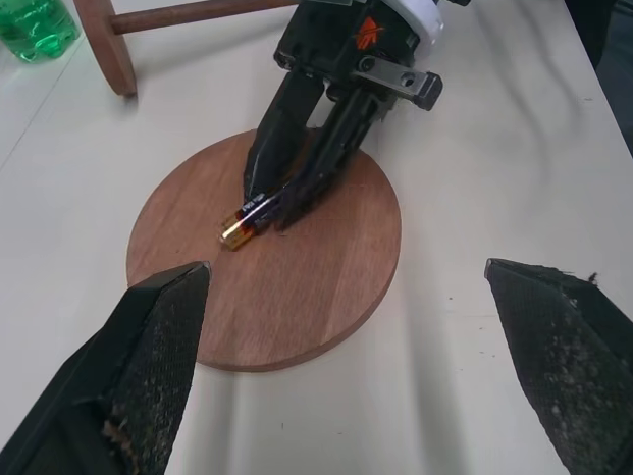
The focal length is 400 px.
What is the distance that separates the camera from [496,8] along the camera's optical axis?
0.984 feet

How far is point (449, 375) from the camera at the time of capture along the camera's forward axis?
0.557 ft

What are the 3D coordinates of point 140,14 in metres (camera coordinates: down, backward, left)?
(-0.158, -0.281, 0.125)

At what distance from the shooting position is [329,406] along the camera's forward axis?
0.17 meters

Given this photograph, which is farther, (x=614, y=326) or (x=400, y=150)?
(x=400, y=150)

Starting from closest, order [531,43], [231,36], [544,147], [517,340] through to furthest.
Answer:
[517,340] < [544,147] < [531,43] < [231,36]

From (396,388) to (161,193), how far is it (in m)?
0.17

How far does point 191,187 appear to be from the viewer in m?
0.23

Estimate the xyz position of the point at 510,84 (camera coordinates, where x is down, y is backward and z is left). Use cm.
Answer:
(-9.9, -25.7, -12.5)

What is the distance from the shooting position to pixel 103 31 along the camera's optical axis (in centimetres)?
25.3

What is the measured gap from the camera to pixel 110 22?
0.27 metres

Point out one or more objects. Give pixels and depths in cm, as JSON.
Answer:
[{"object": "battery", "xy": [252, 217], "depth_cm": 20.2}]

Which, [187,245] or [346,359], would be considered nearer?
[346,359]

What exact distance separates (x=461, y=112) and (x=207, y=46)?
207 millimetres

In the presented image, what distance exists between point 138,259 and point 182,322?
0.475ft

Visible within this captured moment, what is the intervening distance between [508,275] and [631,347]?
0.107 feet

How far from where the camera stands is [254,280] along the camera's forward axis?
0.20 meters

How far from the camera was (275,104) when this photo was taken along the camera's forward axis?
0.20 meters
